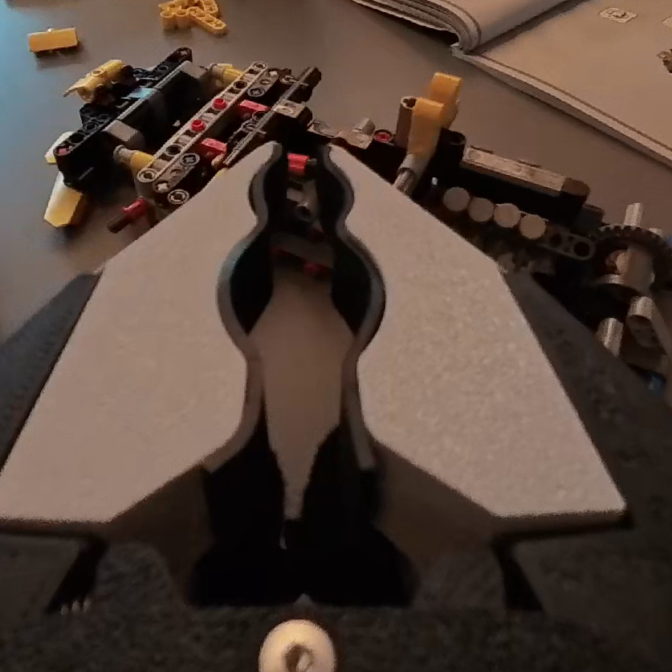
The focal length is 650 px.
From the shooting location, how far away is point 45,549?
0.213 feet

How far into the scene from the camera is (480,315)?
90 mm

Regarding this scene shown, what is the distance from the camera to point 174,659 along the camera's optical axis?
55 mm

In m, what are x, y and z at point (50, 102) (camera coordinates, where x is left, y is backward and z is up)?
(0.136, -0.288, 0.113)

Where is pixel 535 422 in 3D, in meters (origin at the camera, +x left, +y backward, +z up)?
(-0.023, -0.077, -0.009)

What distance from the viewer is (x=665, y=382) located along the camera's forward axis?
0.210 m

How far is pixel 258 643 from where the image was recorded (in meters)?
0.056

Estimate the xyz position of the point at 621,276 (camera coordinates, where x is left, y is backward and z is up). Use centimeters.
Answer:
(-8.9, -20.5, 2.1)

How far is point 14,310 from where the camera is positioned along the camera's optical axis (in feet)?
0.717

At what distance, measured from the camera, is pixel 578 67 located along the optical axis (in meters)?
0.307

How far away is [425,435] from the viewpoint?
0.076 m

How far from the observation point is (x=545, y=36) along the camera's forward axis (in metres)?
0.325
